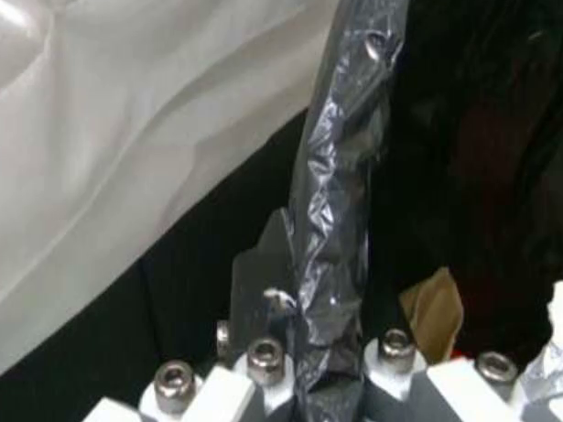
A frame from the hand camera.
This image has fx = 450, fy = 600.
Prompt: Could you tell me how far apart point (343, 370) and the liner at (333, 215) really are?
Response: 2.6 centimetres

Prompt: Taking depth into account, what's the distance between point (332, 355) and point (199, 419)?
Response: 3.2 centimetres

Prompt: How far is point (352, 399) from point (339, 323)?
Response: 1.2 centimetres

Prompt: What's the depth to the liner at (333, 215)?
Response: 10.3 centimetres

Prompt: Distance of point (352, 399) from the lens?
Response: 9.4 centimetres

Prompt: Give me the range from the camera to point (343, 370).
Response: 9.5 centimetres

